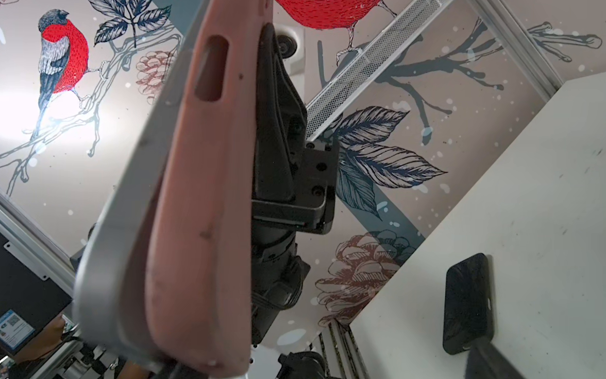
I want to know how far the point at (x=389, y=360) is from the camera. Measure in metres. Roughly is fine. Tell me briefly.
Answer:
I'd say 0.56 m.
camera to the point at (x=549, y=259) distance pls
Measure in metres. Roughly is fine. Tell me briefly.
Answer:
It's 0.44 m away.
If I'm looking through this camera, how far away is the point at (x=7, y=295) in metres? Roughly is fine. Tell me briefly.
Answer:
About 0.84 m.
How far would I have to move to get from the point at (x=28, y=148) to the point at (x=574, y=358) in a straight line in metres? Roughly is fine. Tell me briefly.
Answer:
~0.94 m
